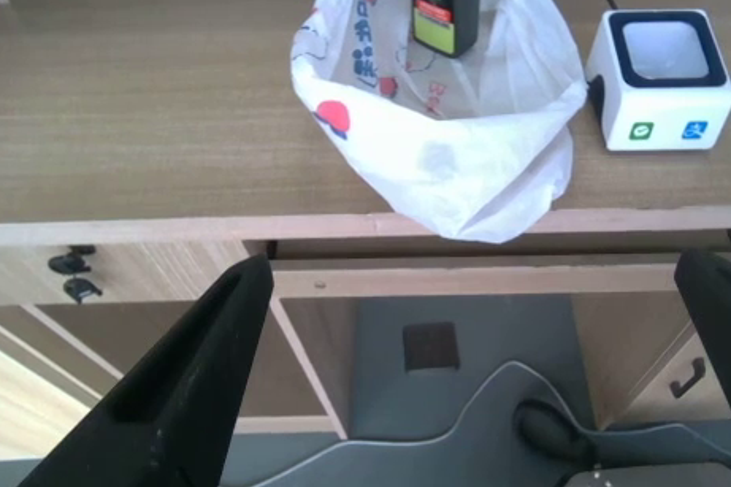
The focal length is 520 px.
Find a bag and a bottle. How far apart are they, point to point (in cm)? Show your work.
Bag: at (446, 127), depth: about 34.5 cm
Bottle: at (446, 34), depth: about 50.0 cm
Gap across the image: about 14.0 cm
Depth gap = 50.0 - 34.5 = 15.5 cm
Total distance = sqrt(gap across the image^2 + depth gap^2) = sqrt(14.0^2 + 15.5^2) = 20.9 cm
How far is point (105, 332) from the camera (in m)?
0.700
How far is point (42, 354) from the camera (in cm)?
64.6
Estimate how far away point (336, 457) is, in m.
1.009
